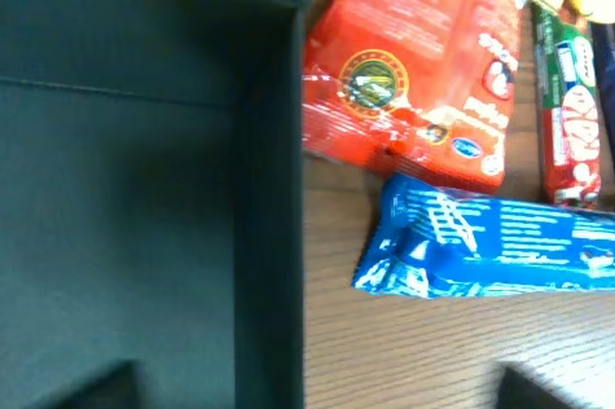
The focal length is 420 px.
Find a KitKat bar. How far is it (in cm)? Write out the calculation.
Position in the image: (567, 110)
Opposite edges: (539, 107), (596, 104)
Size in the image = sqrt((596 - 539)**2 + (107 - 104)**2) = 57 px
Real size ~ 3.0 cm
Depth = focal length * real size / size in the image = 420 * 3.0 / 57 = 22.1 cm
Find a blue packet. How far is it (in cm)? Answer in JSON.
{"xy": [464, 243], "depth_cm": 17.2}
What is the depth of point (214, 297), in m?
0.166
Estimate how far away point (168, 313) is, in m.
0.160
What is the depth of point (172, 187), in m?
0.161
